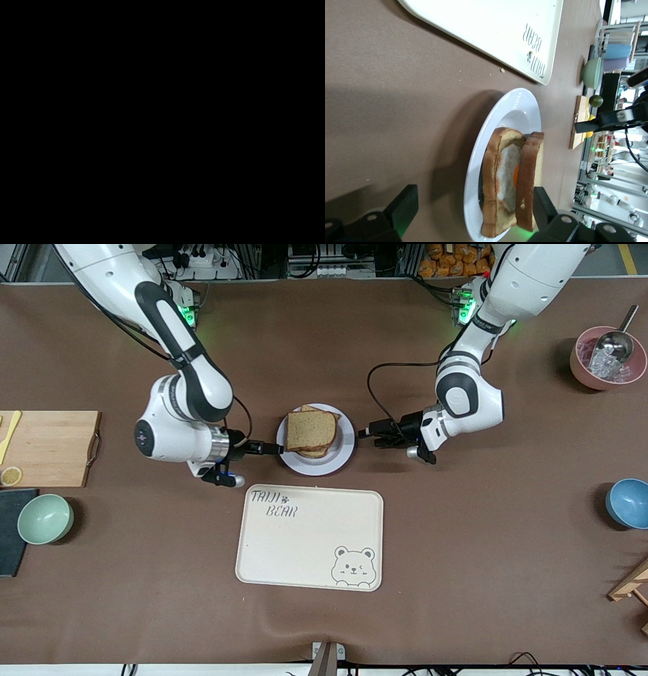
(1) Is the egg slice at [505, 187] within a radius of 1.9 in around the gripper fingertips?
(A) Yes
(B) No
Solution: B
